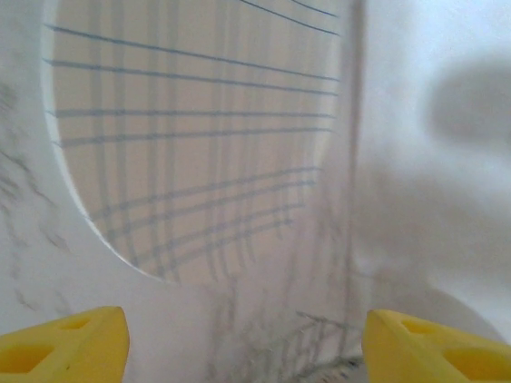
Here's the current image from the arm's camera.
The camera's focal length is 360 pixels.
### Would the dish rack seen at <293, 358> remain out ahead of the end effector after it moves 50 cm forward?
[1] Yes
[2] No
[2]

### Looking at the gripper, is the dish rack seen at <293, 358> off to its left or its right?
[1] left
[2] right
[2]

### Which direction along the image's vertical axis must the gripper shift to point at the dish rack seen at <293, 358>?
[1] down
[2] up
[1]

